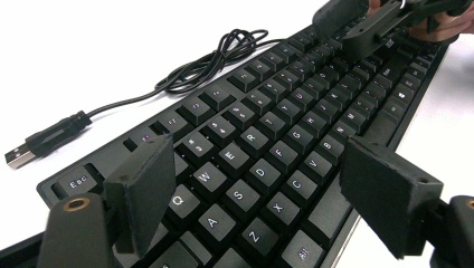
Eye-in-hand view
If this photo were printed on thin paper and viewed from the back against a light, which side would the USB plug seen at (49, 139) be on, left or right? right
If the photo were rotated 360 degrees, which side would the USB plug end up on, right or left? left
